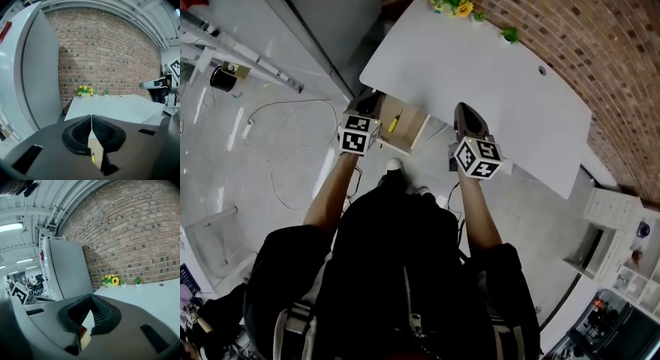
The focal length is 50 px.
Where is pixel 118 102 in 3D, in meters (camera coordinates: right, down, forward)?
(0.359, 0.160, 0.599)

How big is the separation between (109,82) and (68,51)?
742 millimetres

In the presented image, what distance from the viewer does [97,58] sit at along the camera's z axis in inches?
26.51

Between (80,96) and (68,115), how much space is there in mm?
393

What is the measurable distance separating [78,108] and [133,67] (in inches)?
45.25

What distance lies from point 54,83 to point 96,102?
0.52 metres

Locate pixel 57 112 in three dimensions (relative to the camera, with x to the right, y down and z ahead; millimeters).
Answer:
(-397, 275, 555)

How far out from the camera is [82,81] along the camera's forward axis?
0.73m

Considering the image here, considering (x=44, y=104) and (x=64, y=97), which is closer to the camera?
(x=44, y=104)

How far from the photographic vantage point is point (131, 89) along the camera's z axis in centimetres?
90.4

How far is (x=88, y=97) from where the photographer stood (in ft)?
2.36

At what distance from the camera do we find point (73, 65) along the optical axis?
2.143 feet

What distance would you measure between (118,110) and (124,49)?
3.183 ft

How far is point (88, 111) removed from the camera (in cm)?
43.4

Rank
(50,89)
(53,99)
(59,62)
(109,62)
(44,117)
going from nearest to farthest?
(44,117), (50,89), (53,99), (59,62), (109,62)

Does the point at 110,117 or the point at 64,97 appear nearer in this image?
the point at 110,117

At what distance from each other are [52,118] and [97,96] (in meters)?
0.60

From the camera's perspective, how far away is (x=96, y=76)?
2.435ft

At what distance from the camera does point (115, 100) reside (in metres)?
0.67

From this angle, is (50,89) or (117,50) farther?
(117,50)

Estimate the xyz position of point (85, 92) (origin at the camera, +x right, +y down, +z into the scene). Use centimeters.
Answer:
(-5.4, 3.7, 64.3)

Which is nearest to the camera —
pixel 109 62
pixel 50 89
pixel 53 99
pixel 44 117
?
pixel 44 117

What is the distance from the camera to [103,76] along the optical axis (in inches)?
29.75
